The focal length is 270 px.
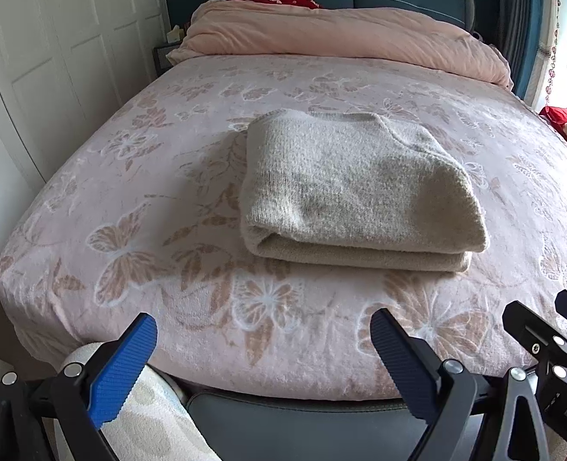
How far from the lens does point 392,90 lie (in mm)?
616

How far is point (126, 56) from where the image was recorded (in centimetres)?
117.2

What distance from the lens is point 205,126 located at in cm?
43.9

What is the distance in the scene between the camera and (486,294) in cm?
22.4

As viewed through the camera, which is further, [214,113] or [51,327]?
[214,113]

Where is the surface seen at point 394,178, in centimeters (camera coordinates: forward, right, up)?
(23.7, 10.7, 4.9)

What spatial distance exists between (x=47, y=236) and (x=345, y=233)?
0.379m

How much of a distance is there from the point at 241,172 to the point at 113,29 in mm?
1528

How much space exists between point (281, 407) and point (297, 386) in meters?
0.029

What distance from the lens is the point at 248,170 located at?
251 mm

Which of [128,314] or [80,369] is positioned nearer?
[80,369]

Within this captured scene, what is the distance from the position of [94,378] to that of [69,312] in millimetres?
226

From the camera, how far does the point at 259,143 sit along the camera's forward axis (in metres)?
0.277

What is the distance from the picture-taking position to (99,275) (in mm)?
231

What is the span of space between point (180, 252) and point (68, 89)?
123.8cm

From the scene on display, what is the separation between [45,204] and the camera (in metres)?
0.304

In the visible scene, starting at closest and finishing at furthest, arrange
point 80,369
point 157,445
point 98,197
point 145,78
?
point 80,369 → point 157,445 → point 98,197 → point 145,78

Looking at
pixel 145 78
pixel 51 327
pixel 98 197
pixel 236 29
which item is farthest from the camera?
pixel 145 78

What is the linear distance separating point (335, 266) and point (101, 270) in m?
0.244

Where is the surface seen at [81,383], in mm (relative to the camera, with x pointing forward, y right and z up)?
(52, -59, -46)

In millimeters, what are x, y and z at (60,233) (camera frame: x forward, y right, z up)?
(266, -299, -2)

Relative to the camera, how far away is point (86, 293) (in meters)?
0.217

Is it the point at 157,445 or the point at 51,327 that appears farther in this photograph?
the point at 51,327
